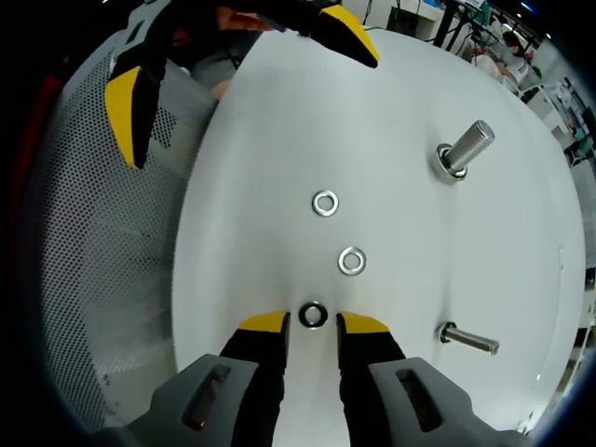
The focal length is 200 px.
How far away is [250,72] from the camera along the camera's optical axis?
7.35 inches

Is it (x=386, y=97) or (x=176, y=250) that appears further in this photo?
(x=386, y=97)

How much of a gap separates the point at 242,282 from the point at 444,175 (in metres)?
0.182

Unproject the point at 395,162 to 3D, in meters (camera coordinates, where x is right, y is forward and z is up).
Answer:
(0.076, 0.148, 0.055)

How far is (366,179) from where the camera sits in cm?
14.5

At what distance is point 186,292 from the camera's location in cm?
13.0

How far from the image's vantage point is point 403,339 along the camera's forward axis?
11.7 cm

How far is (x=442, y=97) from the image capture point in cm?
17.2

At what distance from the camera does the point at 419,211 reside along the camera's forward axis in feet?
0.452

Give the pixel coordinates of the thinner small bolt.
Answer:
(467, 340)

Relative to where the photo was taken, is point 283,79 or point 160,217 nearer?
point 160,217

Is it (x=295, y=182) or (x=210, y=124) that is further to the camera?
(x=210, y=124)

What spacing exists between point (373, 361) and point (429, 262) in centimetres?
10.2

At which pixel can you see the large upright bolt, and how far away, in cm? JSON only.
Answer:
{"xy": [463, 150], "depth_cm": 10.6}

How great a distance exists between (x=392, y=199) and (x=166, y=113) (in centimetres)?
22.6

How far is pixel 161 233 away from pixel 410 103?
11.72 inches

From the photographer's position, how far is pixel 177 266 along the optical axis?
13.5cm

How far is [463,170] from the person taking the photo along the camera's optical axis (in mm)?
127

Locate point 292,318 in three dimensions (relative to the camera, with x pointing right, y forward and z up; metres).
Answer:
(-0.008, 0.124, -0.061)
